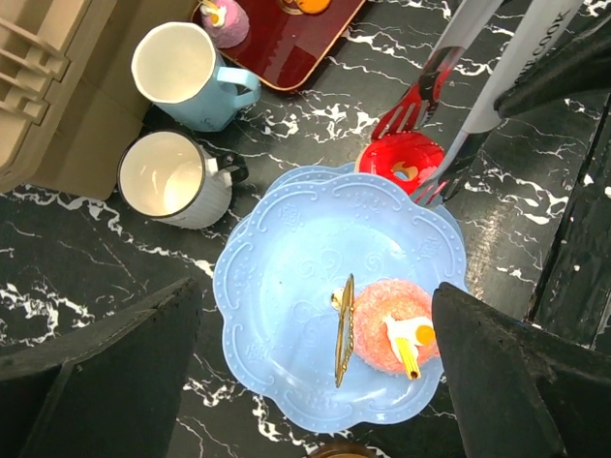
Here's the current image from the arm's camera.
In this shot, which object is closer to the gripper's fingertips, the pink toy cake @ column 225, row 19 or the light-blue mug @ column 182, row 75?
light-blue mug
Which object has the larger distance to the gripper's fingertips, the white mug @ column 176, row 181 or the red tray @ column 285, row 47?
red tray
